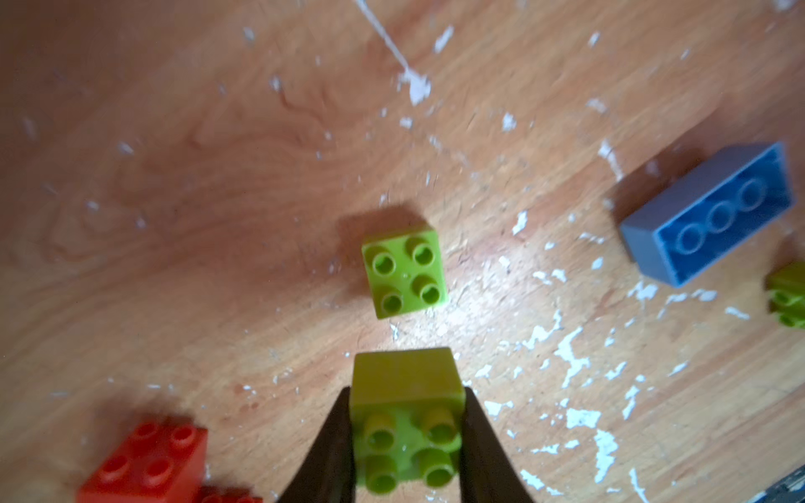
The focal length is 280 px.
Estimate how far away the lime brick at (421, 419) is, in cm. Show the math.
Real size ≈ 3.1 cm
Endpoints: (351, 424), (461, 417)
Apparent size = √((461 - 351)² + (424 - 417)²) = 110 px
Distance = focal length · real size / apparent size = 280 · 3.1 / 110 = 7.9 cm
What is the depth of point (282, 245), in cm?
12.7
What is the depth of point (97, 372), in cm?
12.9
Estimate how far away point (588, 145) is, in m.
0.135
